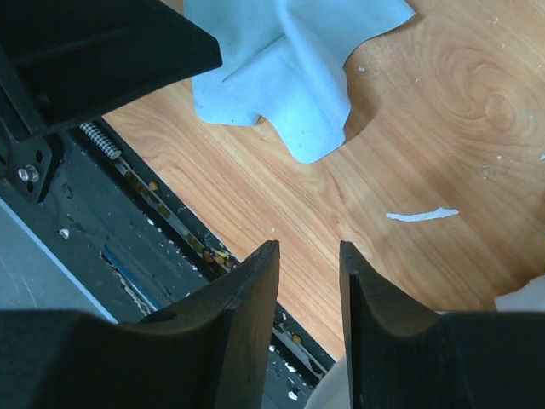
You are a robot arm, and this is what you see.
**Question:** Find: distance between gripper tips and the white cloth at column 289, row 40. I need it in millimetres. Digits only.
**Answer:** 95

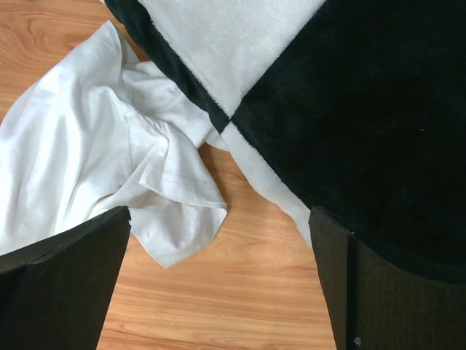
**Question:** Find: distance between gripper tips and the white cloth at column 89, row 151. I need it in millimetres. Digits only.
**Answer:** 168

